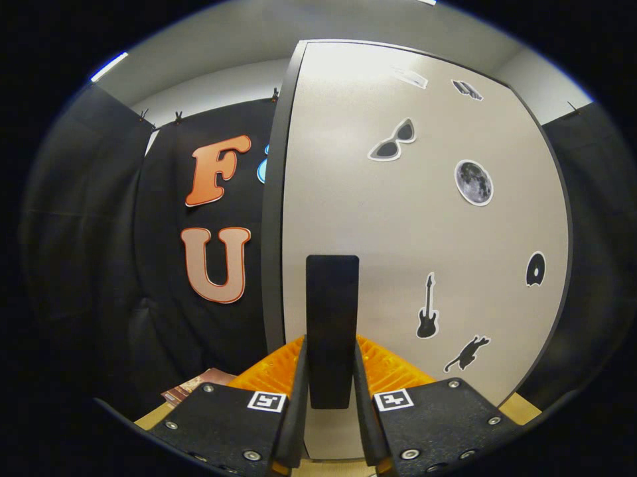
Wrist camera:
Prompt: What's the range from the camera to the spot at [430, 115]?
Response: The camera is separated from the spot at [430, 115] by 15.0cm.

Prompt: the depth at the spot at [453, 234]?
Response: Seen from the camera, the spot at [453, 234] lies at a depth of 14.6cm.

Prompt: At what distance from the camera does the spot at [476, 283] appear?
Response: The distance between the lens and the spot at [476, 283] is 14.3cm.

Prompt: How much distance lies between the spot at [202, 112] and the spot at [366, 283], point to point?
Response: Measured point to point, the spot at [202, 112] and the spot at [366, 283] are 117.2cm apart.

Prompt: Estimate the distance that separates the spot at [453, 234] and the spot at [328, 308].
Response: From the spot at [453, 234] to the spot at [328, 308] it is 11.4cm.

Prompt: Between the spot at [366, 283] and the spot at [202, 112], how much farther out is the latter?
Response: Subtracting the depth of the spot at [366, 283] from that of the spot at [202, 112] gives 64.2cm.

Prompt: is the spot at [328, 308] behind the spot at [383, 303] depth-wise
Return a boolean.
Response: False

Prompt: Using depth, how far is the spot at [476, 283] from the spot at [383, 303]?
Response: The estimated distance from the spot at [383, 303] to the spot at [476, 283] is 8.5cm.

